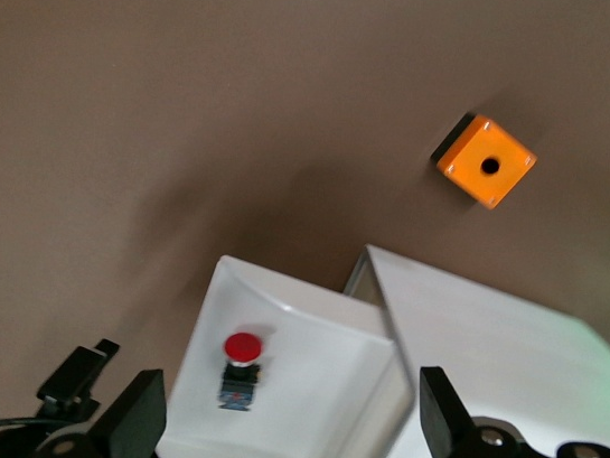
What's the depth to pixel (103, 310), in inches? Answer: 24.7 inches
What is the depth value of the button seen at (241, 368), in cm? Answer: 45.2 centimeters
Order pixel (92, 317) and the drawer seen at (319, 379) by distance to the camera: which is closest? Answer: the drawer seen at (319, 379)
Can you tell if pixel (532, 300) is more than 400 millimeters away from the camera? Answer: yes
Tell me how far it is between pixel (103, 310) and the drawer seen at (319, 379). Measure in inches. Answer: 13.6 inches
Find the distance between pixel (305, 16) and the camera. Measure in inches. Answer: 18.4 inches
